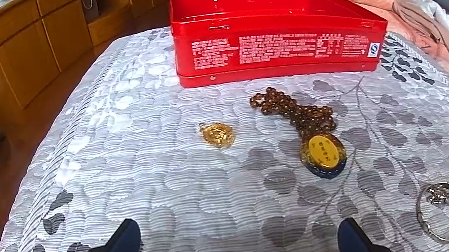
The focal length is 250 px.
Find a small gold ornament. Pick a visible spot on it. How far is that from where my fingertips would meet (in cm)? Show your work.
Where the fingertips would meet: pixel (239, 219), depth ≈ 13.1 cm
Small gold ornament: pixel (218, 134), depth ≈ 18.7 cm
Ahead = object depth - fingertip depth = 18.7 - 13.1 = 5.6 cm
Right of the fingertips ≈ -1.5 cm
Down from the fingertips ≈ -5.0 cm
Total distance = √(ahead² + right² + down²) = √(5.6² + (-1.5)² + (-5.0)²) = 7.7 cm
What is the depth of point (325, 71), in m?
0.258
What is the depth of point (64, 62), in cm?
125.7
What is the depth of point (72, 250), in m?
0.123
